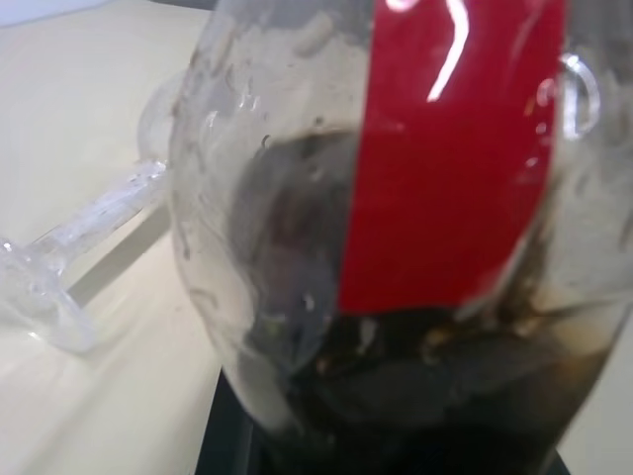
distance to the point at [154, 215] minus distance to the point at [54, 323]:
2.4 inches
the point at [59, 244] → the point at [154, 215] length:
2.9 inches
the point at [139, 340] distance from lens:
6.3 inches
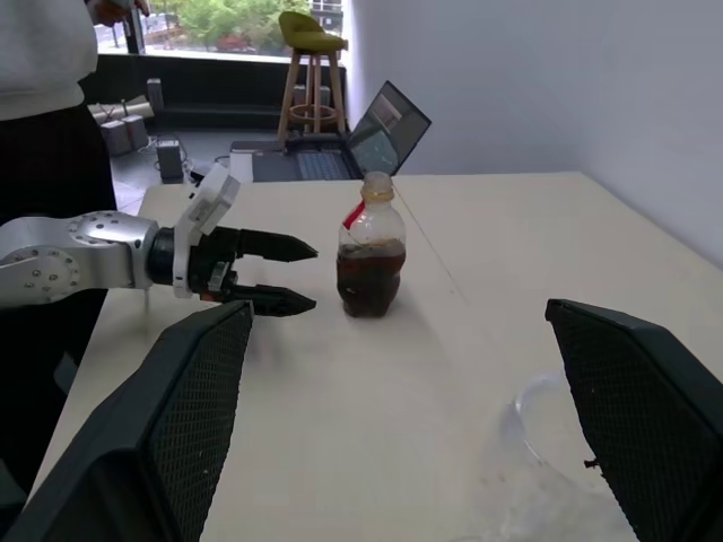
the point at [440, 227] → the person at pixel [44, 68] length:
21.8 inches
the person at pixel [44, 68] distance from lens:
22.1 inches
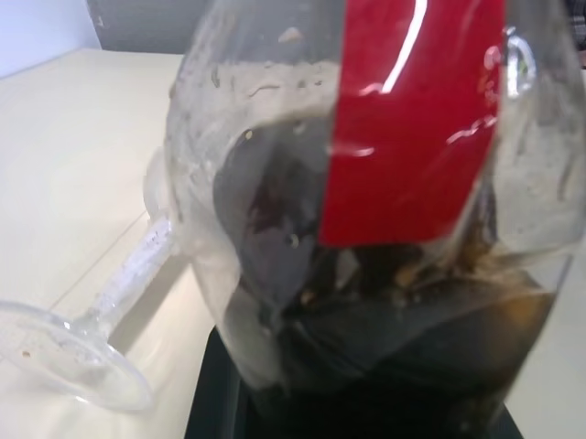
the drink at pixel [404, 356] → the point at [95, 246] length:
8.7 inches
the point at [37, 423] distance from lens:
5.9 inches
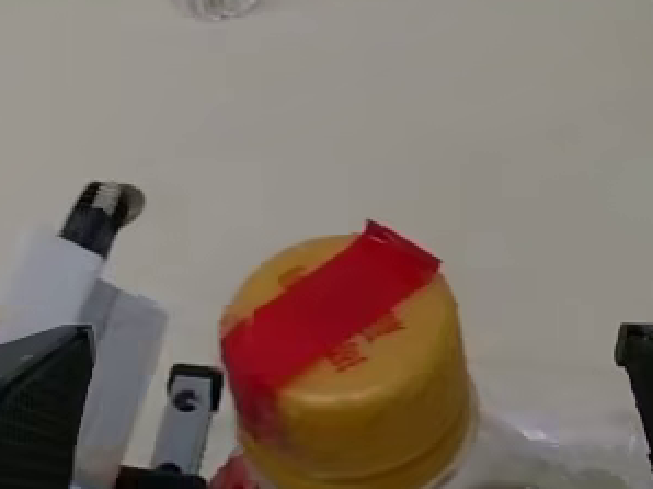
the cap at pixel [347, 367] → the point at [264, 413] length:
0.4 inches
the cap at pixel [347, 367] distance from lens:
3.6 inches
